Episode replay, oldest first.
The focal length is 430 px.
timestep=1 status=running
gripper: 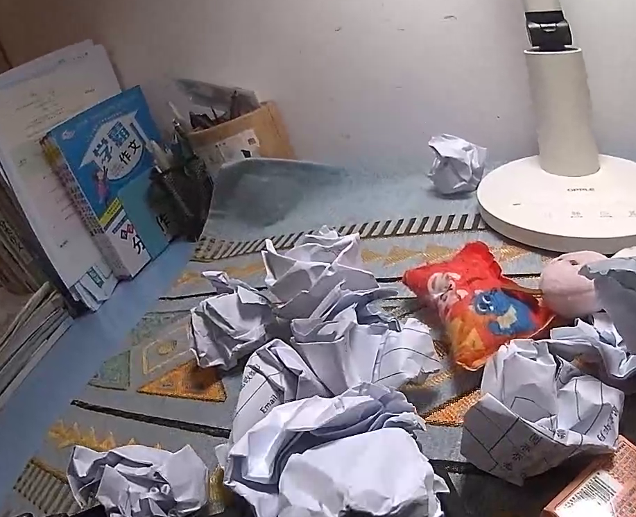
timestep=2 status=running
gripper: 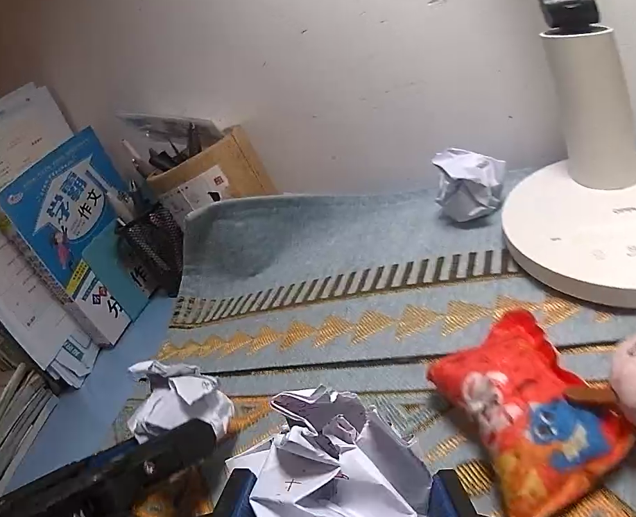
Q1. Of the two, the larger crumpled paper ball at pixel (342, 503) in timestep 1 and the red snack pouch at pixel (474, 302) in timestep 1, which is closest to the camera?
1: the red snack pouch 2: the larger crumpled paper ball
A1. 2

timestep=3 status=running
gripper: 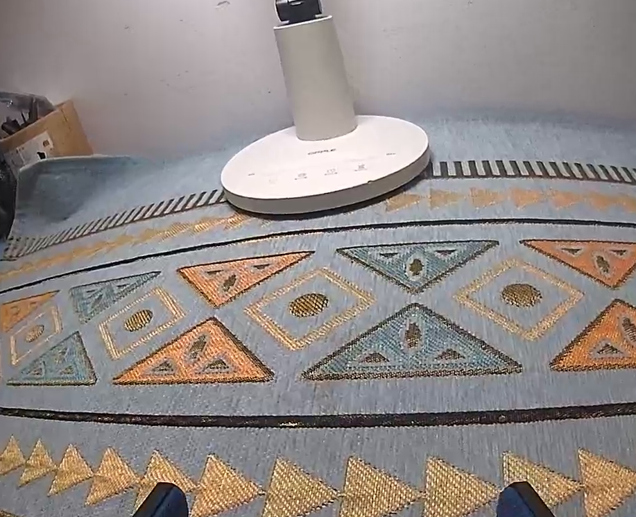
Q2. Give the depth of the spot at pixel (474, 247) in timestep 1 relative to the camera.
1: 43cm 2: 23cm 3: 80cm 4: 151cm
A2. 2

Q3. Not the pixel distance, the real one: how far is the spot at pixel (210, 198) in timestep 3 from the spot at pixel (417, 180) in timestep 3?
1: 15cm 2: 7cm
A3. 1

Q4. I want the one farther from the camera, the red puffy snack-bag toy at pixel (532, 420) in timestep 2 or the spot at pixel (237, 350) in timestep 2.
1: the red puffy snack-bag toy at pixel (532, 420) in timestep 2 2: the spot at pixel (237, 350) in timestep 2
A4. 2

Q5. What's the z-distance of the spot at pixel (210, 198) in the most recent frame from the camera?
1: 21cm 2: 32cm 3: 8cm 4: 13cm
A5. 2

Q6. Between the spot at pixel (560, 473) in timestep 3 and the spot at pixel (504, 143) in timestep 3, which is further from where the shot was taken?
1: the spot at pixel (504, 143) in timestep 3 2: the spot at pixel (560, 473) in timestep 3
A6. 1

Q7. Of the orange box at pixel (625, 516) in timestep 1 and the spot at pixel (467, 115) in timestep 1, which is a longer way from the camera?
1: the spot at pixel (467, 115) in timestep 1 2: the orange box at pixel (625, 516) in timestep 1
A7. 1

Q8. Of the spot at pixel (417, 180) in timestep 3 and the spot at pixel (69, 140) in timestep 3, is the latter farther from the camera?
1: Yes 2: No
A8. 1

